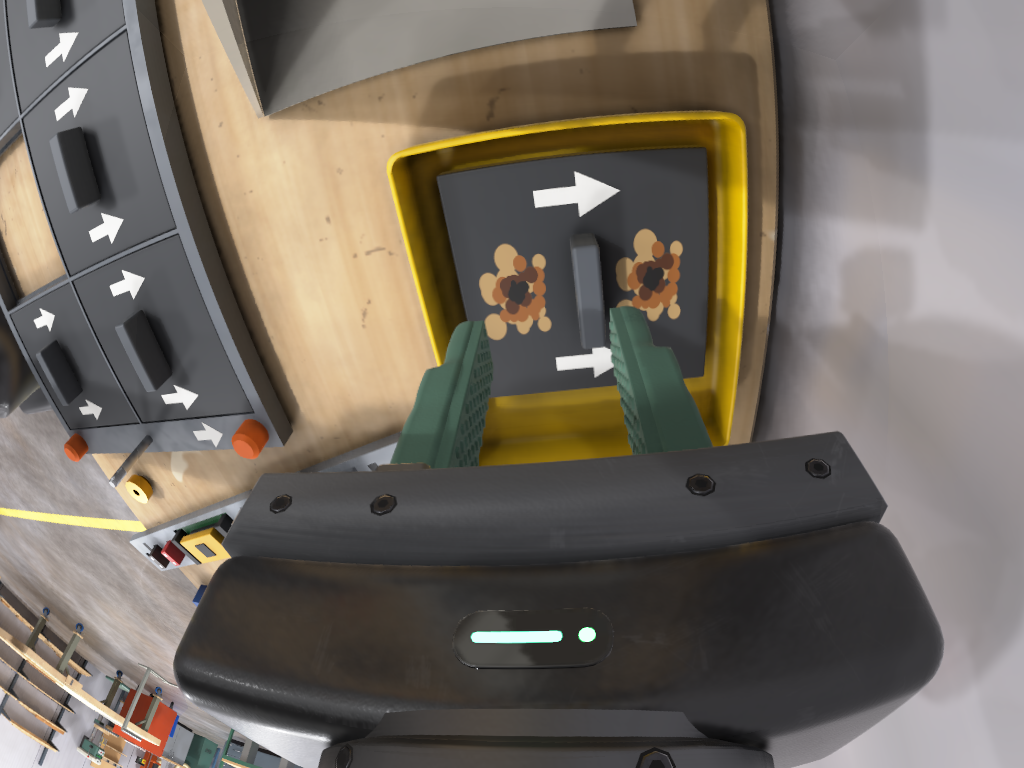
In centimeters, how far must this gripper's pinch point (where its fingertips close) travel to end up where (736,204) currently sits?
12.1

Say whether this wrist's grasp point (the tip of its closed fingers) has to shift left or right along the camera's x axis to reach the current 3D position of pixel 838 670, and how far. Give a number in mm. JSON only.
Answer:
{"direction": "right", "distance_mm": 24}

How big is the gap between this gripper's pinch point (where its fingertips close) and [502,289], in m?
0.08

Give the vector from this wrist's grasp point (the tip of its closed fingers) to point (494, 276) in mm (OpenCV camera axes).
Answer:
(-22, -38, 70)

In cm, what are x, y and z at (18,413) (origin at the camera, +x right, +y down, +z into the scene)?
(-258.9, 15.5, 155.5)

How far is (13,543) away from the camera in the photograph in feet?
8.61

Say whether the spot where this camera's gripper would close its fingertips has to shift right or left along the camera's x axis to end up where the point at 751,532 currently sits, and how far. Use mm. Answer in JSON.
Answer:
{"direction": "right", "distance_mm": 20}

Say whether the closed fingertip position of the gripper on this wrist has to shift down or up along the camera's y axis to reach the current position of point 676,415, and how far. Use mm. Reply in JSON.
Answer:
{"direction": "down", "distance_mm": 22}

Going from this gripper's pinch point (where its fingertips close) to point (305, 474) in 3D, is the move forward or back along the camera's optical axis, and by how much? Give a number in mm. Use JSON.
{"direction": "back", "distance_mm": 79}

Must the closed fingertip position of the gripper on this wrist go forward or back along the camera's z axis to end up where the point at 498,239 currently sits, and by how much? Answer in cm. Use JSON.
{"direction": "forward", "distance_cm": 6.0}

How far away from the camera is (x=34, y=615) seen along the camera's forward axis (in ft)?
13.89

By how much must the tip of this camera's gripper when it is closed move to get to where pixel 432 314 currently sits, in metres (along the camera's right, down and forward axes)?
(-0.053, -0.020, 0.075)

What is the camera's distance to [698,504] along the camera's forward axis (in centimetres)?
6.5

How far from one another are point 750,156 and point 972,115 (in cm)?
13.0

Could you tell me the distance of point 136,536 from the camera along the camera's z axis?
431 mm

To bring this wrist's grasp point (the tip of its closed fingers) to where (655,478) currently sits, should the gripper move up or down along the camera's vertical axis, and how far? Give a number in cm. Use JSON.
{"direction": "down", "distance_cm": 3.0}

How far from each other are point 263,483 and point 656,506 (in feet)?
0.23

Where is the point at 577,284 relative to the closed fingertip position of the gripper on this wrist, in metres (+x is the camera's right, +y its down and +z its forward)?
(0.016, -0.029, 0.048)

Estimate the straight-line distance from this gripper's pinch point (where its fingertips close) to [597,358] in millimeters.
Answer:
98

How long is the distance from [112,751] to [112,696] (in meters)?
2.72
